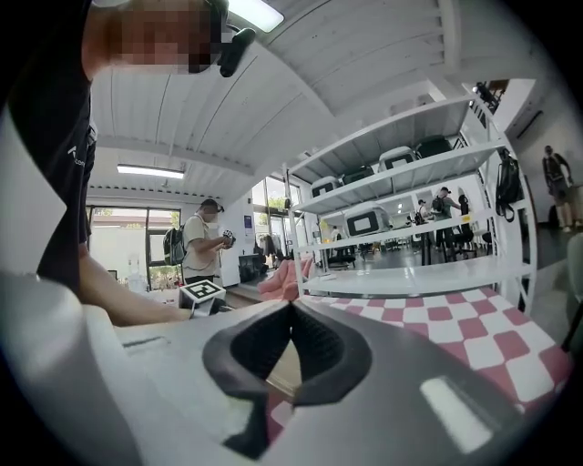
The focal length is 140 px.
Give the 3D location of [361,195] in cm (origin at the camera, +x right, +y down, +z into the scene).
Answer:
(73.6, -39.5, 135.1)

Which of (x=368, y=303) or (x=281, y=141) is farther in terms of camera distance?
(x=281, y=141)

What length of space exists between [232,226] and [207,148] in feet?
9.607

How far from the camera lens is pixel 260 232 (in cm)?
566.8

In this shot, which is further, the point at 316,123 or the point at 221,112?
the point at 316,123

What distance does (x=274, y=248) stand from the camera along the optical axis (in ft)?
18.592

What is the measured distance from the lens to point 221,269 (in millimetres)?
3783

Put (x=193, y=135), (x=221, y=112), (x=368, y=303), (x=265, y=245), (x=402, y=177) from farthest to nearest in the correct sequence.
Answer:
(x=265, y=245), (x=193, y=135), (x=221, y=112), (x=402, y=177), (x=368, y=303)

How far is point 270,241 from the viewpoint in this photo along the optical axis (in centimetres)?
556.1

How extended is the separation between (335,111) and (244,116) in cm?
142.1

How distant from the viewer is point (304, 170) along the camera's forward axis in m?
1.572

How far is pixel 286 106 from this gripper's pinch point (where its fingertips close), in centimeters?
245.8

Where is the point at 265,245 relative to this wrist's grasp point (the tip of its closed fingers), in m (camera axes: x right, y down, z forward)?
(-1.061, 0.477, 5.344)

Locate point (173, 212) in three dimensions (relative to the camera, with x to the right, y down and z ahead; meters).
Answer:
(-3.734, -0.620, 3.526)

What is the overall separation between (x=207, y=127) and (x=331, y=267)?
9.834ft

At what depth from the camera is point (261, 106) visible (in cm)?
157.4

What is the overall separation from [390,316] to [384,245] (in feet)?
25.197

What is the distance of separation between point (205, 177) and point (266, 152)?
1.767 metres

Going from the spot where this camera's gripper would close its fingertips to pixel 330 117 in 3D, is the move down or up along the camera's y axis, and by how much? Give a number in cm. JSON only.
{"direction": "up", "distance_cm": 179.8}

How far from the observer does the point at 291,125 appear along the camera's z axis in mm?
2006

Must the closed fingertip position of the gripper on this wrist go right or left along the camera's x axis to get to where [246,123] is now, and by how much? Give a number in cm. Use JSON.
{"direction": "left", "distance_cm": 73.1}

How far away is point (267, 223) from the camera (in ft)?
19.516

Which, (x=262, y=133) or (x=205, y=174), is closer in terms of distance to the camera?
(x=262, y=133)

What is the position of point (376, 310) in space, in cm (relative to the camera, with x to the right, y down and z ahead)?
(30.1, 28.1, 40.6)

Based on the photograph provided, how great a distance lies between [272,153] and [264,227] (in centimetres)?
361.0

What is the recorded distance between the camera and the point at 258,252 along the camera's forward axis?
5178mm

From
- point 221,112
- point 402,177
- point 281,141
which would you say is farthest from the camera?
point 281,141
